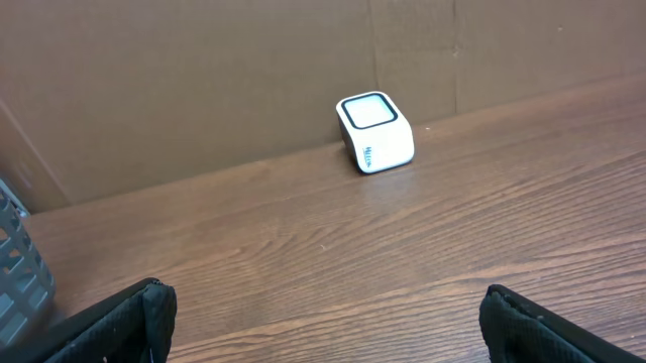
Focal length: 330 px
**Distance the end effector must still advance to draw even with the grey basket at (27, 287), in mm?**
Roughly 162mm.

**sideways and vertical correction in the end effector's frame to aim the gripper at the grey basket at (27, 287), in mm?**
282mm left / 154mm down.

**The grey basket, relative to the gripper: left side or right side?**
Left.

